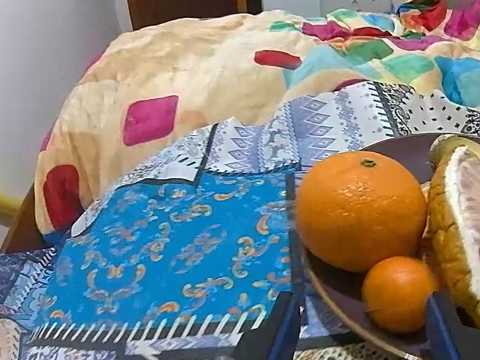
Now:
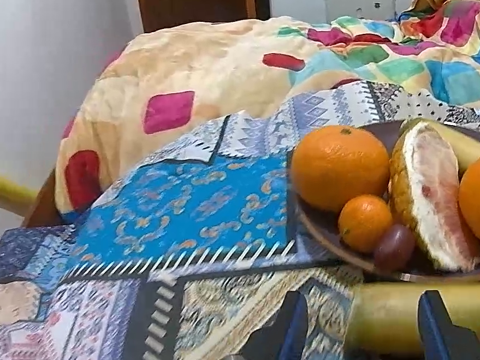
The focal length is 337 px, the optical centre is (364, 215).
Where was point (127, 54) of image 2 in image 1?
[108, 56]
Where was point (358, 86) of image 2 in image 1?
[364, 87]
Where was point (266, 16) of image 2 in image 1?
[258, 10]
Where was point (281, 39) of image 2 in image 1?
[274, 34]
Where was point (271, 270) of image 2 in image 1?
hidden
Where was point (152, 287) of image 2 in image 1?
out of view
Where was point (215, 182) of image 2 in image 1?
[199, 218]
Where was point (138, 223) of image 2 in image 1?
[110, 272]
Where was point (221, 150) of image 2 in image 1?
[209, 165]
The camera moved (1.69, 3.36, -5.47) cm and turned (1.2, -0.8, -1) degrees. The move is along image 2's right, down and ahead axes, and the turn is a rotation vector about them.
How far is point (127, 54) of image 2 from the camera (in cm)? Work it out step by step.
Match in image 1: (108, 56)
Lens distortion: too large to triangulate
Depth by eye ~ 53.2 cm
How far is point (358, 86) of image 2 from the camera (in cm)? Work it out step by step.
Match in image 1: (364, 87)
Lens distortion: too large to triangulate
Depth by eye ~ 44.7 cm
